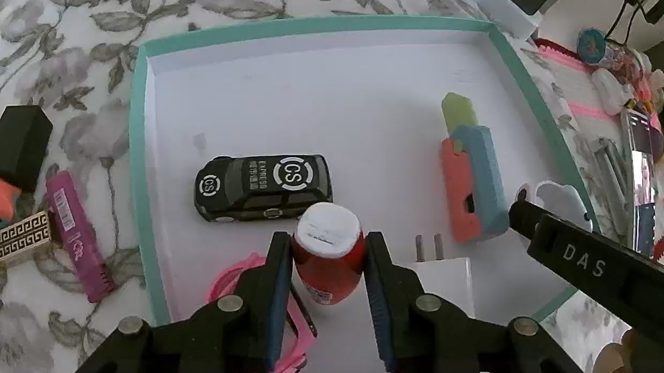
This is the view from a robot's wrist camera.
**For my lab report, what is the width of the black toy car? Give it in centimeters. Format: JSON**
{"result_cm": 3.3}

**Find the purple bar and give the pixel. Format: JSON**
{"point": [76, 234]}

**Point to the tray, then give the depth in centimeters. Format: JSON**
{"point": [141, 133], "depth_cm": 16.1}

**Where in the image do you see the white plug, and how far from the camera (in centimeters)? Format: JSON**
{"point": [442, 269], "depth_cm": 15.4}

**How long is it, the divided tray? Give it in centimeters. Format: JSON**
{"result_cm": null}

